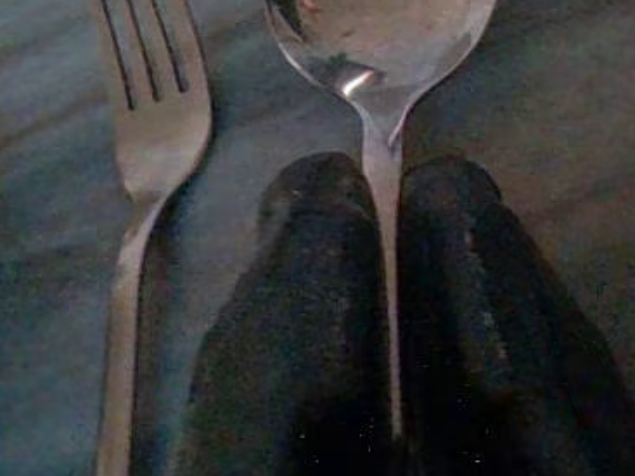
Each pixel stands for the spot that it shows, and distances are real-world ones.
The direct distance between pixel column 388, row 231 and pixel column 506, row 379 works out to 4 centimeters.
A straight line from pixel column 296, row 331 to pixel column 487, row 116 would be 5 centimeters long.
The z-distance from the camera to pixel column 388, row 231 is 10 centimeters.
The camera is separated from pixel column 506, row 379 by 6 centimeters.
Comparing pixel column 339, row 106 with pixel column 296, row 331, the object at greater depth is pixel column 339, row 106.
Out of pixel column 161, row 108 and pixel column 487, row 116, the one further from the camera is pixel column 161, row 108.
Pixel column 466, row 296 lies at roughly 7 centimeters from the camera.
The 3D distance between pixel column 339, row 106 and pixel column 161, row 108 comes to 4 centimeters.
